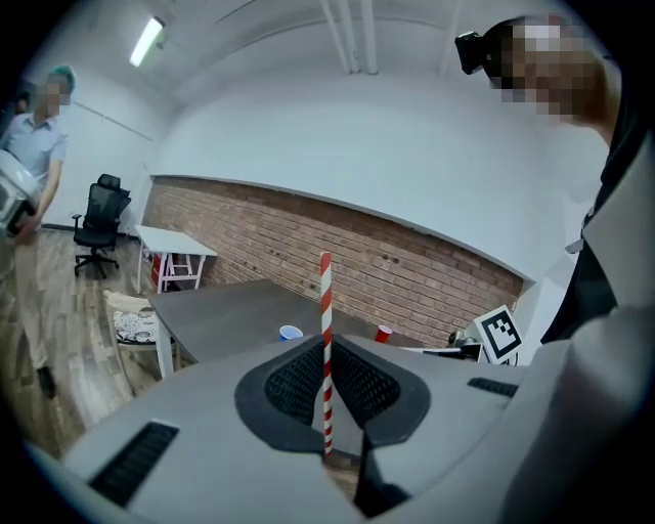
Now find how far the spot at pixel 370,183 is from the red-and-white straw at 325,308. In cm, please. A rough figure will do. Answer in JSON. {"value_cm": 96}
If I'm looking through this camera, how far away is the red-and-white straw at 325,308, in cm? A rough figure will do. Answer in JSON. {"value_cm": 11}
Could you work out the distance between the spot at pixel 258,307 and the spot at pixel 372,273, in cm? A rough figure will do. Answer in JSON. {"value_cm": 71}
